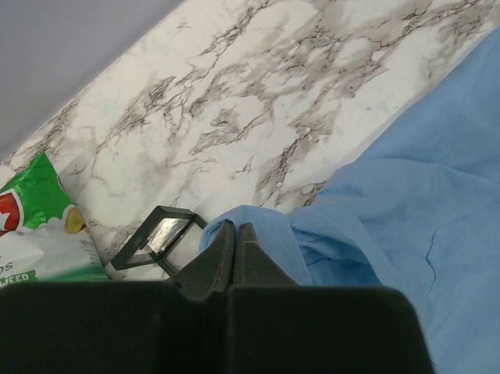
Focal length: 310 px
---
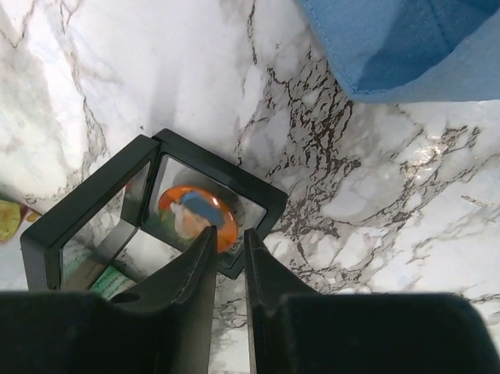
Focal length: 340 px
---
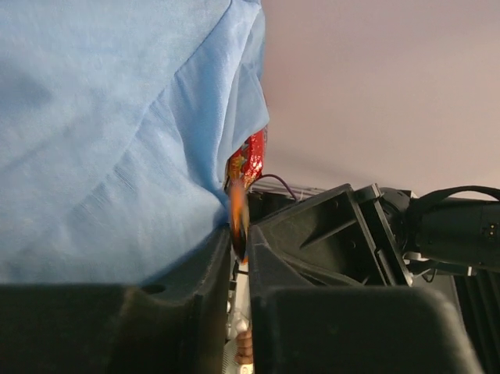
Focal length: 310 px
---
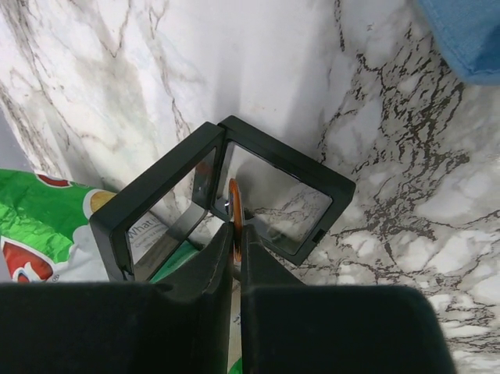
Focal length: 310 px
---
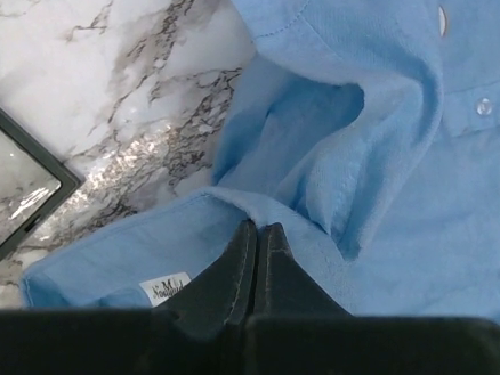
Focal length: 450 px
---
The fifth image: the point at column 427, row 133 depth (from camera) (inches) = 7.7
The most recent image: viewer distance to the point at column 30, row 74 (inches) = 10.3
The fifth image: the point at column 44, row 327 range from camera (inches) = 1.4
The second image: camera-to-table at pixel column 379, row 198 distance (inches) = 5.7
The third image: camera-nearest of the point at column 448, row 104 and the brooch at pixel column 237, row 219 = brooch at pixel column 237, row 219
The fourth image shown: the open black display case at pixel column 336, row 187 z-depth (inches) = 5.3
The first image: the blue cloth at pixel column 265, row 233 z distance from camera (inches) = 5.9
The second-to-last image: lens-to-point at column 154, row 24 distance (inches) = 5.4
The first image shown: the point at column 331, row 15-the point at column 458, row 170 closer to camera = point at column 458, row 170
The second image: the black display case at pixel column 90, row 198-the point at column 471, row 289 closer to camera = black display case at pixel column 90, row 198
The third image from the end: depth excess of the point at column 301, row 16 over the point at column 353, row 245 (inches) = 16.3
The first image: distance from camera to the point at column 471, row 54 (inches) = 11.4
